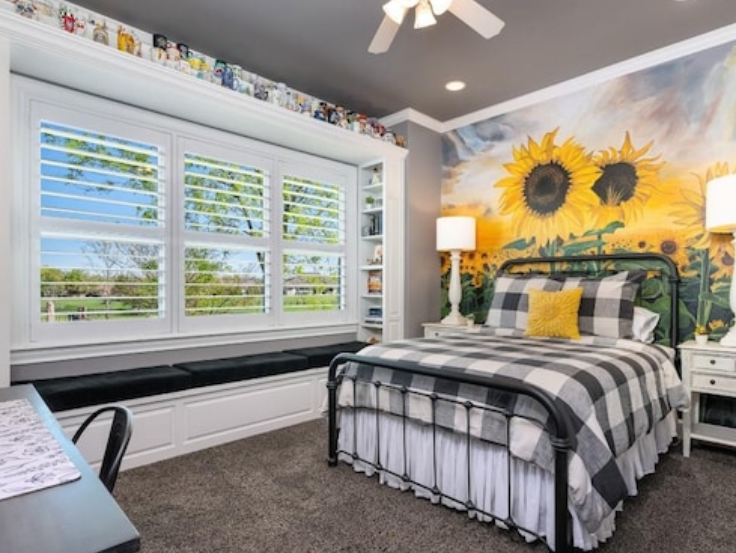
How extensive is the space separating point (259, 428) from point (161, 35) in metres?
2.88

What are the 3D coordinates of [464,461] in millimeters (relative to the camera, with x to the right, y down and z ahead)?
(480, 919, 2153)

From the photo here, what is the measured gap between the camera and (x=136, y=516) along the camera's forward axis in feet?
7.20

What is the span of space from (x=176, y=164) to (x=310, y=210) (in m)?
1.27

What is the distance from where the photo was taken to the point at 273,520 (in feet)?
6.91

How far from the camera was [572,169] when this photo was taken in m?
3.74

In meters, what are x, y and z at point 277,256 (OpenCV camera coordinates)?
(-0.81, -0.17, 4.05)

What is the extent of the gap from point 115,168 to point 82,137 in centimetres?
25

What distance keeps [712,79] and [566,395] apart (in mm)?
2750

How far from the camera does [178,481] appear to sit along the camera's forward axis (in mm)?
2581

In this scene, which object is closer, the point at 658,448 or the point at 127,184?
the point at 658,448

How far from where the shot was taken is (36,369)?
287cm

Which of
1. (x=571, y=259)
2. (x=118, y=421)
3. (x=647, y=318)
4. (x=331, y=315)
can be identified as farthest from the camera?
(x=331, y=315)

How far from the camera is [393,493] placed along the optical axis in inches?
92.5

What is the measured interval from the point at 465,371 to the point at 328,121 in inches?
112

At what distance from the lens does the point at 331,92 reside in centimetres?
404

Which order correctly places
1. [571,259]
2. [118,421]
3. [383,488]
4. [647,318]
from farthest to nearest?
[571,259], [647,318], [383,488], [118,421]

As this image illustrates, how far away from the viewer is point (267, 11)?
9.39 ft

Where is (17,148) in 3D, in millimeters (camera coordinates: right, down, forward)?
(-2130, -775, 2821)

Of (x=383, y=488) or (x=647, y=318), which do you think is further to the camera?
(x=647, y=318)

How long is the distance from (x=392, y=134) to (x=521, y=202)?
1.47 m

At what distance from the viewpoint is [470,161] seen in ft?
14.8
